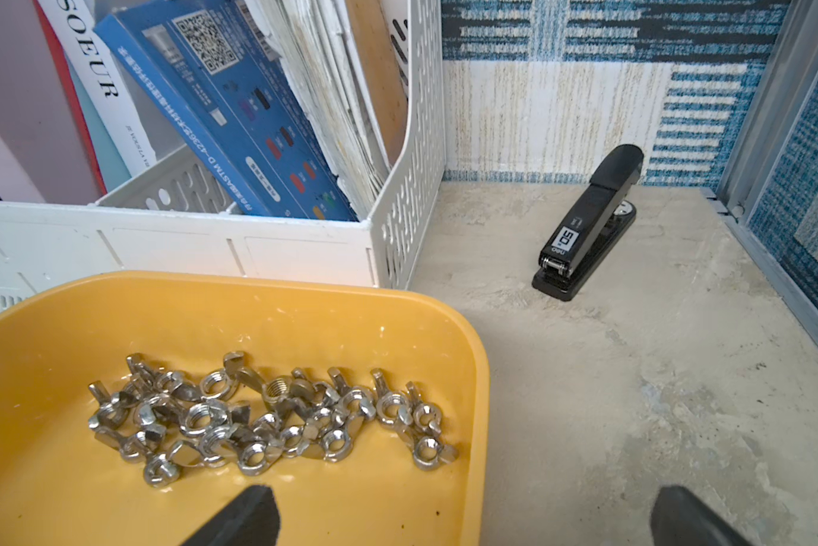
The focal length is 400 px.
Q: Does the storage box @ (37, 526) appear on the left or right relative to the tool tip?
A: left
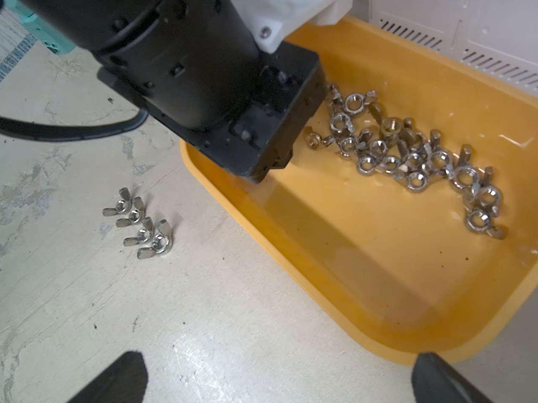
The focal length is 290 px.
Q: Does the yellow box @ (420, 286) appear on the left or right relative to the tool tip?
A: right
